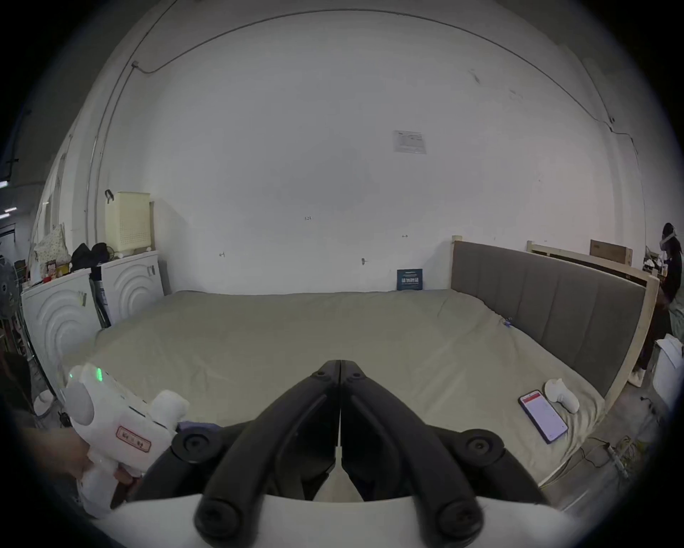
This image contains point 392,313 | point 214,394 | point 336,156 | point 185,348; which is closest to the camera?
point 214,394

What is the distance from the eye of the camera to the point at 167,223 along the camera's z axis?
1206mm

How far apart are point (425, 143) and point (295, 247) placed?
3.601ft

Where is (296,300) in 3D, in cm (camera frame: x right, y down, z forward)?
(-25.8, 14.4, 111.3)

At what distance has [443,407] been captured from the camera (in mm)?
351

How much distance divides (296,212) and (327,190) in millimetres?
235

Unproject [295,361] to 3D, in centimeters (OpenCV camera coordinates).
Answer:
(-13.6, 25.7, 55.1)

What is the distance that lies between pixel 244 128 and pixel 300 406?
160.0 centimetres

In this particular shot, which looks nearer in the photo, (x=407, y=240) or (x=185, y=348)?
(x=185, y=348)

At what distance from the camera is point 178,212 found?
1188 millimetres

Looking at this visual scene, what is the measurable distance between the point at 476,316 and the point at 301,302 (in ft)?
2.815

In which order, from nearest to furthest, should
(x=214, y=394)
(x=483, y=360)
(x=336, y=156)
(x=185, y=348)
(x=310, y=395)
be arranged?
(x=310, y=395) < (x=214, y=394) < (x=483, y=360) < (x=185, y=348) < (x=336, y=156)

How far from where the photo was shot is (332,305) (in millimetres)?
1014

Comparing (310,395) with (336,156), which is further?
(336,156)

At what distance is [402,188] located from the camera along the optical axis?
3.792ft

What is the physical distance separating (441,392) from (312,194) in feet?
3.854

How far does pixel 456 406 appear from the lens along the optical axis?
344mm

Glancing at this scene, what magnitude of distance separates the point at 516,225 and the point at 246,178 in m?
2.013

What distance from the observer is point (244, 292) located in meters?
1.304

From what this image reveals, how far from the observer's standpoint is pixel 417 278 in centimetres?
127.4

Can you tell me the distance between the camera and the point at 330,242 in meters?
1.233

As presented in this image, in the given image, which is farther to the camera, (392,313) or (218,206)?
(218,206)

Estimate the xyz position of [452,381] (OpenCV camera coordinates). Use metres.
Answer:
(0.281, 0.274, 0.421)
